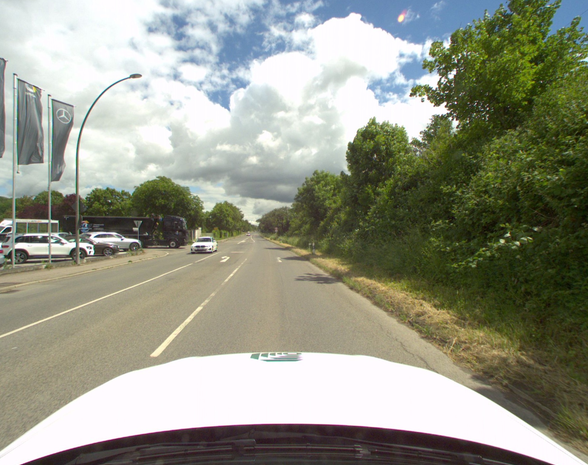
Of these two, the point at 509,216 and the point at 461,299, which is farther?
the point at 509,216

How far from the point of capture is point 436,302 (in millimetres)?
6366

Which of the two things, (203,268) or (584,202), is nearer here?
(584,202)

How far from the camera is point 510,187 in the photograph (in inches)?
287

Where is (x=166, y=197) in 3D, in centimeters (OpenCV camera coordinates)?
(-1905, -505, 4529)

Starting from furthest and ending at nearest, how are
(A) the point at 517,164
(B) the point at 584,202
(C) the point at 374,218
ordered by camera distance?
(C) the point at 374,218
(A) the point at 517,164
(B) the point at 584,202

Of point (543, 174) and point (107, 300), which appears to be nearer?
point (543, 174)

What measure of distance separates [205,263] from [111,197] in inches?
2320

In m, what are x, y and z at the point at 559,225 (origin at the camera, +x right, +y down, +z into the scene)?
(4.18, -0.11, 5.30)

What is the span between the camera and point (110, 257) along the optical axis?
64.6 feet

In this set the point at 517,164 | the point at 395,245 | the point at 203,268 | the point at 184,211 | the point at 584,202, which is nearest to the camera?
the point at 584,202

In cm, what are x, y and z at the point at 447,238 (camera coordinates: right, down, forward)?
(443, 18, 951)

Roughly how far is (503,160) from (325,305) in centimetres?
587

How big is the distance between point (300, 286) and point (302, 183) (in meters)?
28.9

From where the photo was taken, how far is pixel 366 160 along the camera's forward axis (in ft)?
66.9

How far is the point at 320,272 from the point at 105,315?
835cm

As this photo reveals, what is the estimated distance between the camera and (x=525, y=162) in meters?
6.81

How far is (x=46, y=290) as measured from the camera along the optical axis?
8.85 meters

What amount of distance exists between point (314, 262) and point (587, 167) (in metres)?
12.7

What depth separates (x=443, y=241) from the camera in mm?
8406

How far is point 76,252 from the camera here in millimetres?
15750

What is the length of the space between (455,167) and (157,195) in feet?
139

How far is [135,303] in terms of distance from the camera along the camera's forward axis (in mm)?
6804
